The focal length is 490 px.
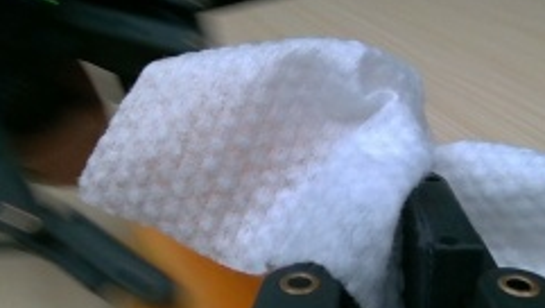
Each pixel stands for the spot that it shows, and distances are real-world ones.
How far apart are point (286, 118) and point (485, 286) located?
0.042 m

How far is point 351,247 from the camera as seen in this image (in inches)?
3.09

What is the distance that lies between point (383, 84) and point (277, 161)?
2.4 cm

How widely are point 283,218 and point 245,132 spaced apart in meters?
0.017

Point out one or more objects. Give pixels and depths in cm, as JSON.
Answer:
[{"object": "bunched wipe", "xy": [270, 157], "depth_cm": 8.9}]

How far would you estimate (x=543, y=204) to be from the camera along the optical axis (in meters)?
0.089

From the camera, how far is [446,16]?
0.505m

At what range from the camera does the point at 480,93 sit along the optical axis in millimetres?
371

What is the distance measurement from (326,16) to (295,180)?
1.556 ft

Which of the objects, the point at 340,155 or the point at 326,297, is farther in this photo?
the point at 340,155

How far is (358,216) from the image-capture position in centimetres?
8.1

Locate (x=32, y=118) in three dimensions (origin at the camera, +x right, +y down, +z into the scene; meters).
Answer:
(-0.088, -0.013, 0.193)

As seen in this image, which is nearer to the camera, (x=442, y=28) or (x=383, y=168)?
(x=383, y=168)

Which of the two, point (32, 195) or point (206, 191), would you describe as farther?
point (32, 195)

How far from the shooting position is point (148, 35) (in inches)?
6.62

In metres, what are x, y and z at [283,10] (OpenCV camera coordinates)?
(0.014, -0.162, 0.563)

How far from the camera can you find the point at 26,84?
182mm

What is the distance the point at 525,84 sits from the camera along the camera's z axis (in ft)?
1.229
